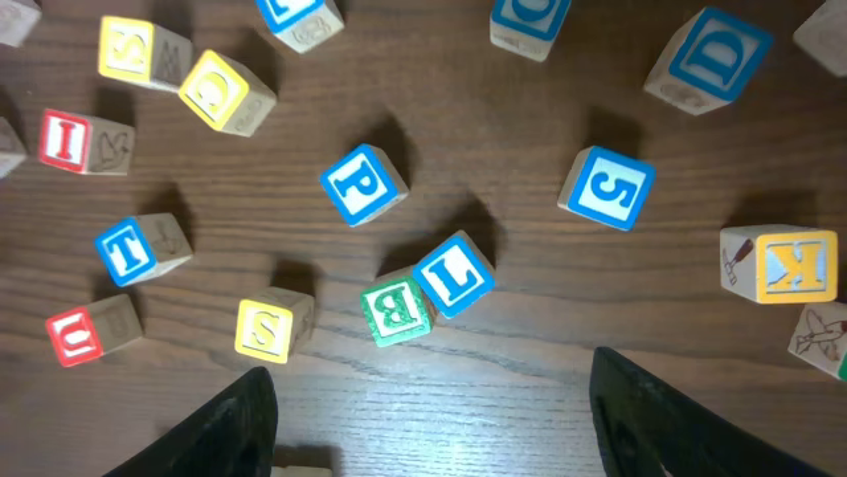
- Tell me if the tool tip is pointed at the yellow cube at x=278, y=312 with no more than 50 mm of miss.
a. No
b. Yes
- a.
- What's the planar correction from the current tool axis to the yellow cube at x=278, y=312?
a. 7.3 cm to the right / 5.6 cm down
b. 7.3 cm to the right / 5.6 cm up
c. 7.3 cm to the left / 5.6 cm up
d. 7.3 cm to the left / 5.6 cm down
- d.
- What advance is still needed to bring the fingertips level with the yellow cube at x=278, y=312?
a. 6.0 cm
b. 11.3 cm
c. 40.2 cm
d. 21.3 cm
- b.
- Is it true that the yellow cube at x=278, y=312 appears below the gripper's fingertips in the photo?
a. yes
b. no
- b.
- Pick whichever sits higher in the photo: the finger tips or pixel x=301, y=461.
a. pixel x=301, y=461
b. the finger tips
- b.
